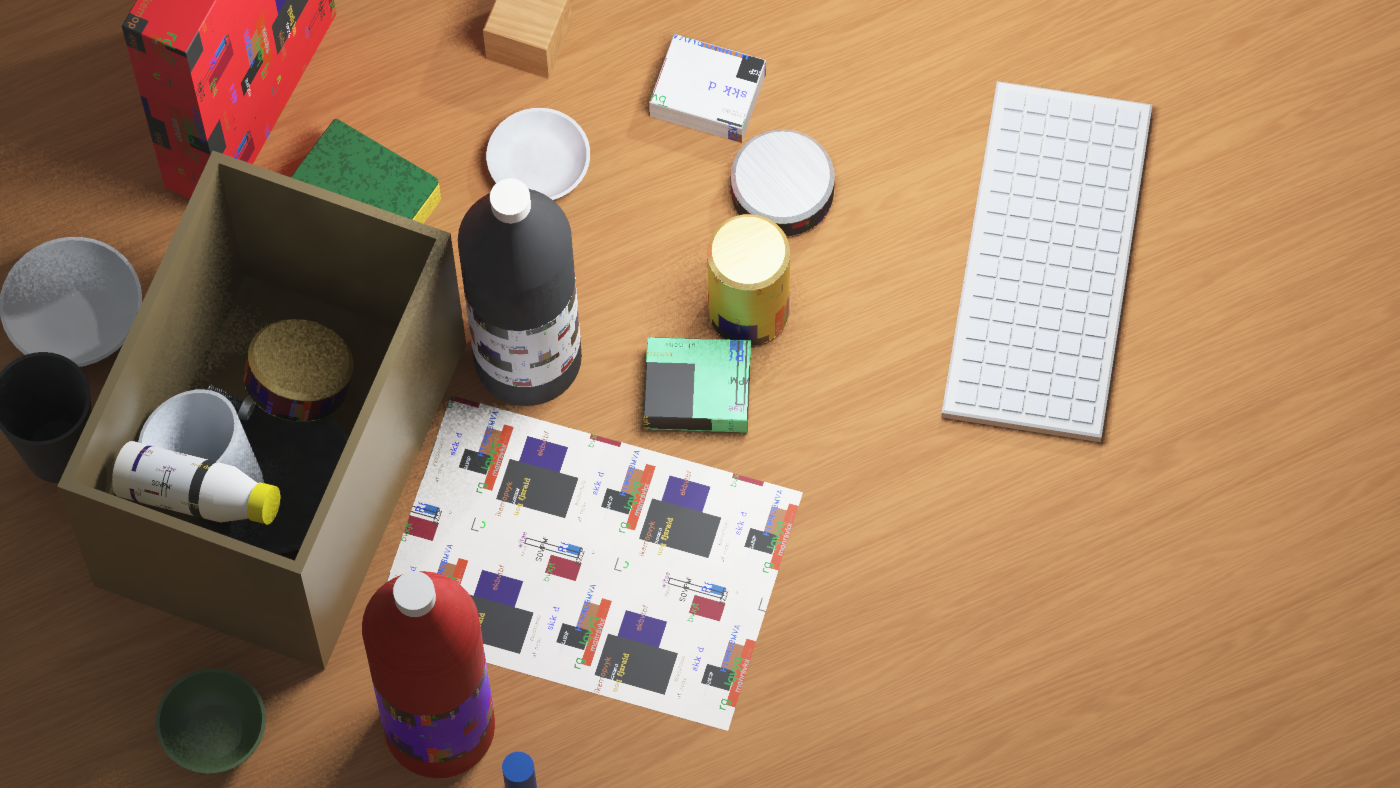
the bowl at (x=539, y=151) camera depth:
13 feet
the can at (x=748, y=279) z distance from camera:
13 feet
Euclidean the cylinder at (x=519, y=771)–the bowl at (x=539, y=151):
2 feet
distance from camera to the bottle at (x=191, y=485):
12 feet
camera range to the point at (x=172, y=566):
12 feet
